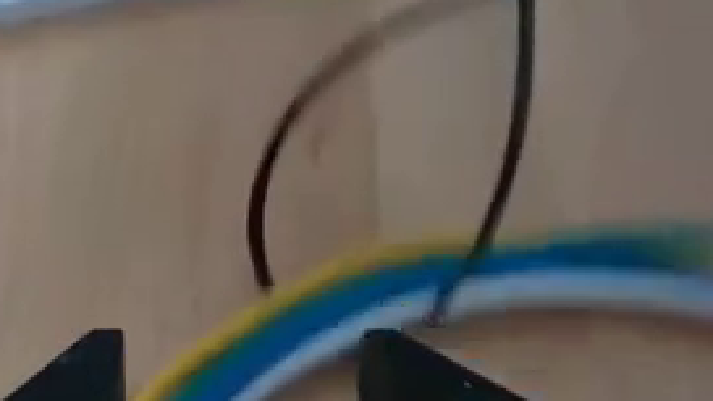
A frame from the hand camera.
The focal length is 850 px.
**Question:** How far does point (530,252) lie from the point of view of this shot in metres? Format: JSON
**Answer:** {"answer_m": 0.206}

**Question:** Estimate the distance from the camera to point (158,190). Use metres. Format: JSON
**Answer:** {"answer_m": 0.212}

**Question:** closer one? point (208,6) / point (11,237)
Format: JSON
**Answer:** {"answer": "point (11,237)"}

